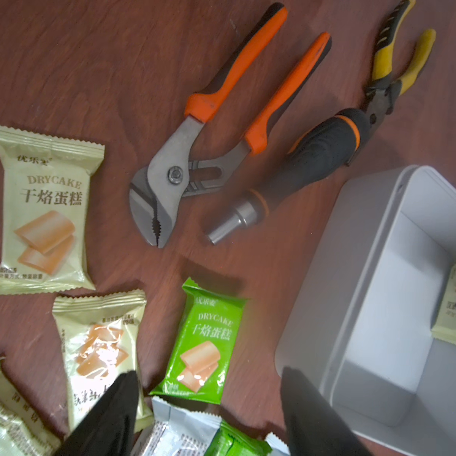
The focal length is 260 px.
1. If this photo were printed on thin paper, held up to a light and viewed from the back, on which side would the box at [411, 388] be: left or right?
Left
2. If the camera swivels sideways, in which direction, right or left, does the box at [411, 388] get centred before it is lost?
Right
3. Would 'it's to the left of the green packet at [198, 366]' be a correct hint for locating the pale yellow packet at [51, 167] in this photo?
Yes
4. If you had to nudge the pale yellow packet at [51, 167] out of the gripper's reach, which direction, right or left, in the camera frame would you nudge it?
Left
